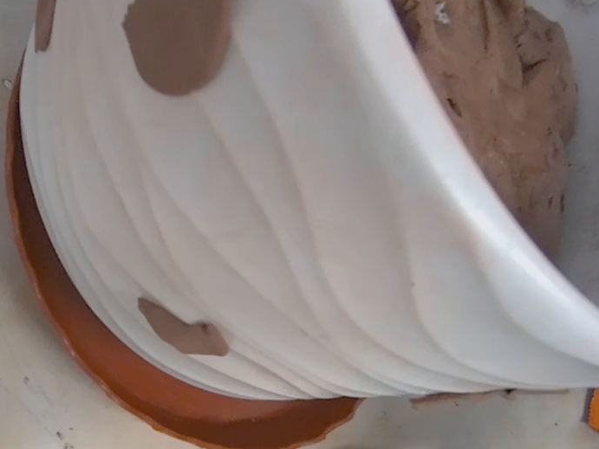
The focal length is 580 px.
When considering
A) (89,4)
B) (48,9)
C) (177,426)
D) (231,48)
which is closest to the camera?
(231,48)

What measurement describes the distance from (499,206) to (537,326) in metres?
0.023

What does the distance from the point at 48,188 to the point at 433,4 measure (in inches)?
5.45

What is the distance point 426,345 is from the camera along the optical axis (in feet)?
0.423

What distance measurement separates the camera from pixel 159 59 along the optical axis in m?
0.121

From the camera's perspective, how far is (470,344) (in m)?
0.124

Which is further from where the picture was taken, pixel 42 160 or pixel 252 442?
pixel 252 442

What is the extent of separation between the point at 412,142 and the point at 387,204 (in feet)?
0.039

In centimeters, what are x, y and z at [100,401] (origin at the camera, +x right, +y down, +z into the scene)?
(-8.1, 6.8, 22.2)

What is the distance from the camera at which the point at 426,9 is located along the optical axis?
21.5cm

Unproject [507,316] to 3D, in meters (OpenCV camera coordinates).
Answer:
(0.035, 0.016, 0.114)

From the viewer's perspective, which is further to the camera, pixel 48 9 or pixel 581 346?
pixel 48 9

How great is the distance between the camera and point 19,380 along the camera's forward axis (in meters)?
0.200

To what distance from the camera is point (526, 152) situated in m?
0.233

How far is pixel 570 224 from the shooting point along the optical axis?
24.9 cm

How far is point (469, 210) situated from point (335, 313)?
0.040 metres

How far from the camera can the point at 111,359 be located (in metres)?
0.216
